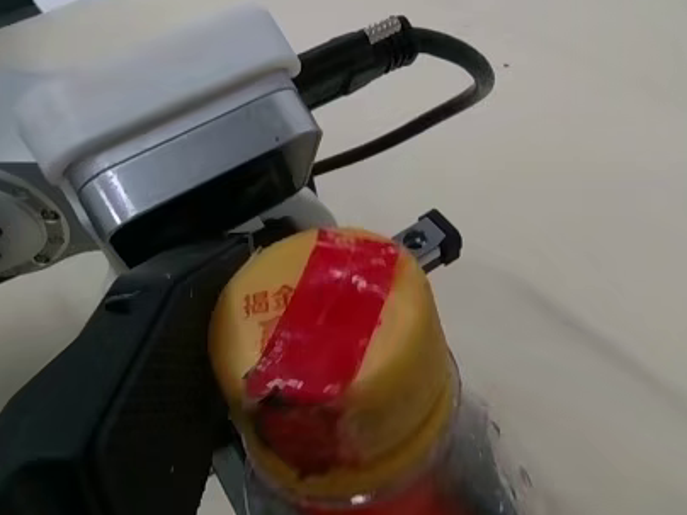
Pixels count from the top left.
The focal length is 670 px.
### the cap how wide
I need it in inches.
1.1 in

